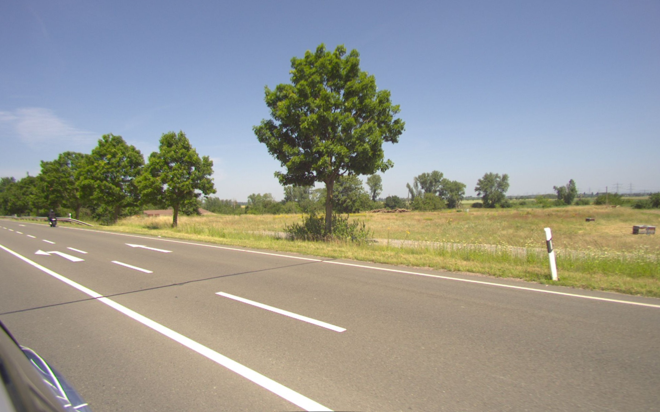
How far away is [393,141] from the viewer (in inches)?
641

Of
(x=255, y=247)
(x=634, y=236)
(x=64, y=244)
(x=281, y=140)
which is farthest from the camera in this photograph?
(x=634, y=236)

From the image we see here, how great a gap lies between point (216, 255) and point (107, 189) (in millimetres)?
29096

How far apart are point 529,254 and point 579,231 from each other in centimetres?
1639

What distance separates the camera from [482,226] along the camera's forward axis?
1097 inches

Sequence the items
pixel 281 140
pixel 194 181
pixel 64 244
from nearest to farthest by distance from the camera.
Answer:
pixel 281 140, pixel 64 244, pixel 194 181

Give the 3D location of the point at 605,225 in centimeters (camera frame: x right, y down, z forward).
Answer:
(2144, 154, 2615)

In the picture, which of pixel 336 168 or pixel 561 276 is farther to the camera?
pixel 336 168

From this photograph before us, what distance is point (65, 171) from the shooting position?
4508 centimetres

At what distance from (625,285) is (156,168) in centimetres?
2539

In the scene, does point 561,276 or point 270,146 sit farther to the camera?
point 270,146

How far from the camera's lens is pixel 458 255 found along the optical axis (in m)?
9.93

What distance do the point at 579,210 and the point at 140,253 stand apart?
4381 cm

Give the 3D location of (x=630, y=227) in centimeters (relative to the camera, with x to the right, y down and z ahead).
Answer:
(2152, 157, 2416)

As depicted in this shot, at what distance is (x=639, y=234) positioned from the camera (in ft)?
63.5

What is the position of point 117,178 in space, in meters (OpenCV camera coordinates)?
(-20.53, -2.58, 33.95)

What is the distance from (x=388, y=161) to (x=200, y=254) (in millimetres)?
8742

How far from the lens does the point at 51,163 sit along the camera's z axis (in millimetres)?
45192

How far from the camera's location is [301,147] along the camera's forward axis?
1563cm

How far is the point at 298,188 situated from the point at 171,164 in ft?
42.9

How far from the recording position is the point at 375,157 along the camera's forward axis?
542 inches

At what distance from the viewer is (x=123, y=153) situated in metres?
35.3

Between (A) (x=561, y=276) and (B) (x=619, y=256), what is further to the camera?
(B) (x=619, y=256)
